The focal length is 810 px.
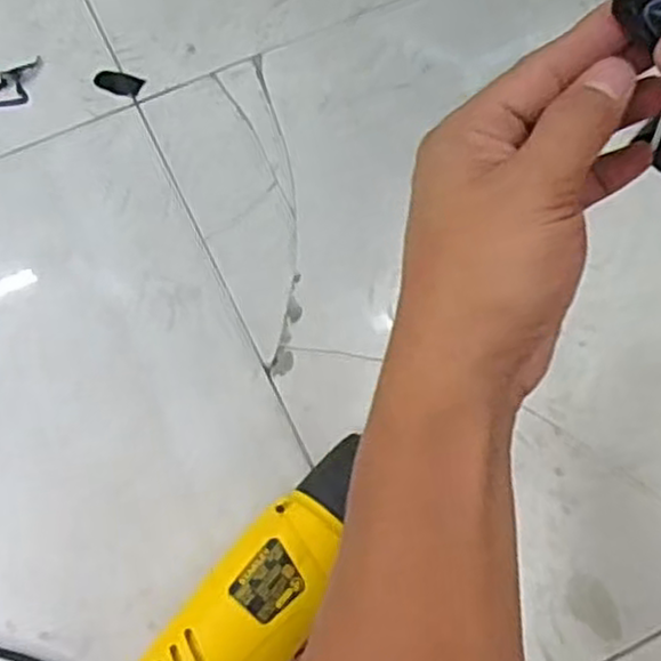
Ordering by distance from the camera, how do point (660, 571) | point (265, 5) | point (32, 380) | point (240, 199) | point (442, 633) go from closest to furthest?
point (442, 633) < point (660, 571) < point (32, 380) < point (240, 199) < point (265, 5)

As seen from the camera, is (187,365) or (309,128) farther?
(309,128)

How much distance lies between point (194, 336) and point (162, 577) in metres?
0.19

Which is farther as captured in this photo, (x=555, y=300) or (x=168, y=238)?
(x=168, y=238)

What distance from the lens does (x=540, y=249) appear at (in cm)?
25.1

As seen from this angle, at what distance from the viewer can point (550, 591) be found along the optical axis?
583mm

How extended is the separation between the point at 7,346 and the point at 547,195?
551 mm

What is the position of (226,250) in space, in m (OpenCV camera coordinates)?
(-0.092, -0.070, 0.712)

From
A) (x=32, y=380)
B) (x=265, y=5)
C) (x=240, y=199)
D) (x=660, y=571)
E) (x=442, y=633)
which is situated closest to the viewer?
(x=442, y=633)

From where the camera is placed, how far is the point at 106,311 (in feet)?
2.28

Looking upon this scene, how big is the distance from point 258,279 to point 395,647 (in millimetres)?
491

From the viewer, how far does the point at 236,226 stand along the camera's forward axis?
28.44 inches

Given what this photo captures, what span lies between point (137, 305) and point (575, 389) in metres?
0.36

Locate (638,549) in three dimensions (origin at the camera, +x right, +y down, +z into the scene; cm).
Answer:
(22.2, 15.8, 59.9)

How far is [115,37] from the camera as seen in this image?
81.5 centimetres

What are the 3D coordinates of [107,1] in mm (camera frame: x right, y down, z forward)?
(-232, -343, 836)

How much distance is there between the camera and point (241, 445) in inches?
25.30

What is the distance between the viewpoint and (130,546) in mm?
614

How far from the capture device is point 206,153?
0.75 meters

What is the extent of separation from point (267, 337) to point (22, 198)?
27.9 cm

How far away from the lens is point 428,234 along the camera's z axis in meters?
0.27

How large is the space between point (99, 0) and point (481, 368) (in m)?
0.74

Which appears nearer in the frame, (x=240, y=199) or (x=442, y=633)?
(x=442, y=633)
